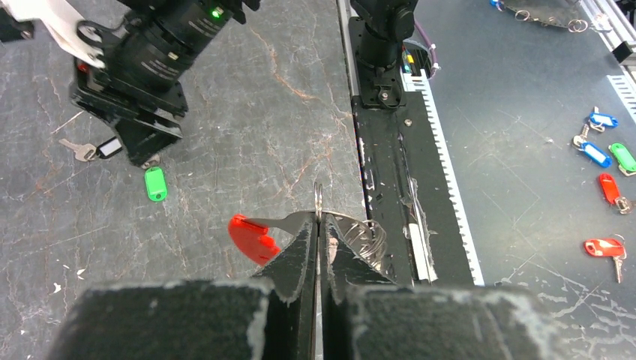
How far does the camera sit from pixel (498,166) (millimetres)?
Along the camera's viewing axis, pixel (498,166) is 462 millimetres out.
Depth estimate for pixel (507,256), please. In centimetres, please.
In camera coordinates, pixel (507,256) has a depth of 40.3 centimetres.
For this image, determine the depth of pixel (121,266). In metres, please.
From where the picture was taken, pixel (121,266) is about 0.360 metres away.
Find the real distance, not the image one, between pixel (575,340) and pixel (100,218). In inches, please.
A string stretched from pixel (575,340) to pixel (100,218) would measure 22.4 inches.
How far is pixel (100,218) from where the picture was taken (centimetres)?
Measured from the camera, pixel (100,218) is 38.1 centimetres away.
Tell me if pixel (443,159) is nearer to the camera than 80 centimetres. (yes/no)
yes
